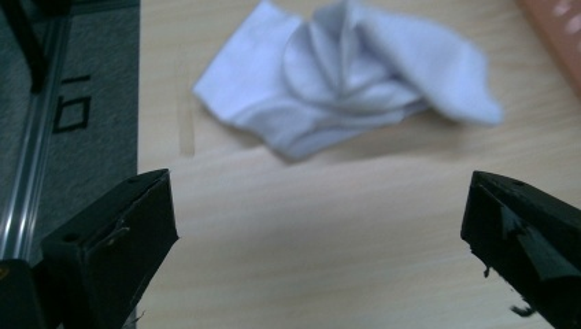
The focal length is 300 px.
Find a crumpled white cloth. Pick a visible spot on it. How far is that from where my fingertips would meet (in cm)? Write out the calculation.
Where the fingertips would meet: at (315, 184), depth ~ 11.4 cm
Crumpled white cloth: at (343, 82), depth ~ 16.5 cm
Forward = object depth - fingertip depth = 16.5 - 11.4 = 5.1 cm
Right of the fingertips ~ 2.0 cm
Down from the fingertips ~ -5.3 cm
Total distance = sqrt(forward**2 + right**2 + down**2) = sqrt(5.1**2 + 2.0**2 + (-5.3)**2) = 7.6 cm
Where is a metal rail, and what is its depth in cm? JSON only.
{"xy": [28, 158], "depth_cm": 91.0}
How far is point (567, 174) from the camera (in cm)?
17.3
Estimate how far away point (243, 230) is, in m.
0.170
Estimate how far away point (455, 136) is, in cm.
18.5
